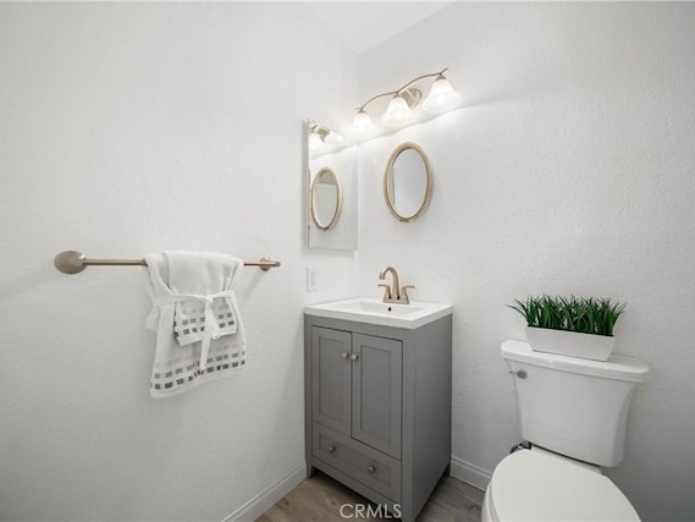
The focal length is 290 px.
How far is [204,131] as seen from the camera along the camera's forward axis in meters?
1.13

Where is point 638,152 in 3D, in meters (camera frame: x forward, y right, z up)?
(1.05, 1.11, 0.41)

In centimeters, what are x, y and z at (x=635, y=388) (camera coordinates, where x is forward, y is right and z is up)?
(104, 108, -48)

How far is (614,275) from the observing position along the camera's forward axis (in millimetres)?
1092

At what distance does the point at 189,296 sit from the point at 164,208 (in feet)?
1.07

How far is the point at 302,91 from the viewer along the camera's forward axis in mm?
1525

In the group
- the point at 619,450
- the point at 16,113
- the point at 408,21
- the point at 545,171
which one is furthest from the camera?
the point at 408,21

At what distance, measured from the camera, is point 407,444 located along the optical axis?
116 cm

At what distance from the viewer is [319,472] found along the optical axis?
1.52 metres

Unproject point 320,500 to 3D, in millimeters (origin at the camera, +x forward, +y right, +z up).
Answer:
(1341, -118, -1097)

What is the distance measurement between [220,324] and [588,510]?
3.89 ft

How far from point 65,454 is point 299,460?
37.3 inches

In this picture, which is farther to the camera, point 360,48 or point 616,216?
point 360,48

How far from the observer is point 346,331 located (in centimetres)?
134

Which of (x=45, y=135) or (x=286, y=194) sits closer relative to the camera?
(x=45, y=135)

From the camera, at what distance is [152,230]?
0.99m

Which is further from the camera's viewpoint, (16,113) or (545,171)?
(545,171)

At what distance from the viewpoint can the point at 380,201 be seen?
1792 millimetres

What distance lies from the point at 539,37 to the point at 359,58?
106cm

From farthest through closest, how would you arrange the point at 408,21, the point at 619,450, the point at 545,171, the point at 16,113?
the point at 408,21 > the point at 545,171 > the point at 619,450 > the point at 16,113

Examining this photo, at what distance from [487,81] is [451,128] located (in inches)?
10.4

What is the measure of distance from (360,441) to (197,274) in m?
0.99

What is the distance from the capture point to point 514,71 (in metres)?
1.33
